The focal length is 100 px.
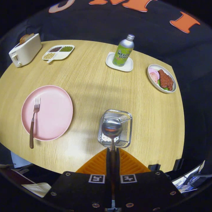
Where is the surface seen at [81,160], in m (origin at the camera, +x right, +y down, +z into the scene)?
(-0.083, 0.198, 0.259)

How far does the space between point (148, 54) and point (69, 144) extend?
0.796 m

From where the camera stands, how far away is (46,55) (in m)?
0.365

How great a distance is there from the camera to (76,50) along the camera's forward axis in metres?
0.424

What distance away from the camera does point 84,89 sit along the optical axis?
0.353m

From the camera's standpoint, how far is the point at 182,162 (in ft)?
0.883

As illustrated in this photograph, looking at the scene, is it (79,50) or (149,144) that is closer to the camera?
(149,144)

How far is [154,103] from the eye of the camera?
1.267ft

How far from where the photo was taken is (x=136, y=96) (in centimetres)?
38.3

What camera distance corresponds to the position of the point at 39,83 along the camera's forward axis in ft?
1.065

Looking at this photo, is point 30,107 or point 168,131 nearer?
point 30,107

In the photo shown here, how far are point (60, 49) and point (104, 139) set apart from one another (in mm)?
547

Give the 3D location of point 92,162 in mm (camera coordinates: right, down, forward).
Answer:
(-17, 75, 93)

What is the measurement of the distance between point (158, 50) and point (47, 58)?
2.315 feet

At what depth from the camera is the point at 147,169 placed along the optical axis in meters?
0.070

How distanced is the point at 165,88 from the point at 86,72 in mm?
391

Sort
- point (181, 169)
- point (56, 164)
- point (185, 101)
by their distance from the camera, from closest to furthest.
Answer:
1. point (56, 164)
2. point (181, 169)
3. point (185, 101)
